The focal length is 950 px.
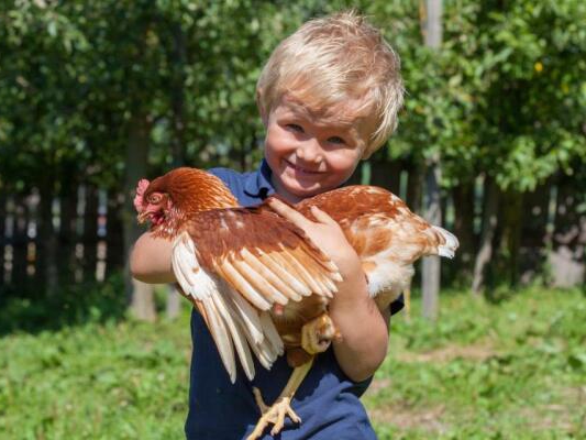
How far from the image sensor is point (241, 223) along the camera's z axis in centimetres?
201

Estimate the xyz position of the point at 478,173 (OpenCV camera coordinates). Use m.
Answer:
(1.94, -0.49, 9.92)

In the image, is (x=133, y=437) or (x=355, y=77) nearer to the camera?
(x=355, y=77)

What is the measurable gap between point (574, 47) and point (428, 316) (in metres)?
2.82

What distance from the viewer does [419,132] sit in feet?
26.2

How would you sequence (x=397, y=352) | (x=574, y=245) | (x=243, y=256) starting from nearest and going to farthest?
(x=243, y=256)
(x=397, y=352)
(x=574, y=245)

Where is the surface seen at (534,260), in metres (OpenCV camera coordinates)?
(2.73, 0.45, 10.71)

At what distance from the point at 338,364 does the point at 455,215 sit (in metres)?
8.71

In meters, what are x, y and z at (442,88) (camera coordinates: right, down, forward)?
(1.26, -1.11, 7.98)

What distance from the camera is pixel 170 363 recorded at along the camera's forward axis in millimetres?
6506

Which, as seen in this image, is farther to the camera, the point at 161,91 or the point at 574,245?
the point at 574,245

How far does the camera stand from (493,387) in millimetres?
5562

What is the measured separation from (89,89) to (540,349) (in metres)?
4.13

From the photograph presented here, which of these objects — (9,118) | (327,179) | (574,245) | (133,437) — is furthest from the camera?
(574,245)

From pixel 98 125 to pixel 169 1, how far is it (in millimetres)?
2138

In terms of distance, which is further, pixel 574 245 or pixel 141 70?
pixel 574 245

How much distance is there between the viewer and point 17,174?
10.8 metres

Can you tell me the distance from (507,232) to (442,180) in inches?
86.6

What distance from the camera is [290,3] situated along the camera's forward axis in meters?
7.82

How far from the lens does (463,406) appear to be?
535 cm

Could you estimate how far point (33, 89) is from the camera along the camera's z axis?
7920mm

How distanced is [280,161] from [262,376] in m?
0.52

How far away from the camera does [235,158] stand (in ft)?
33.0
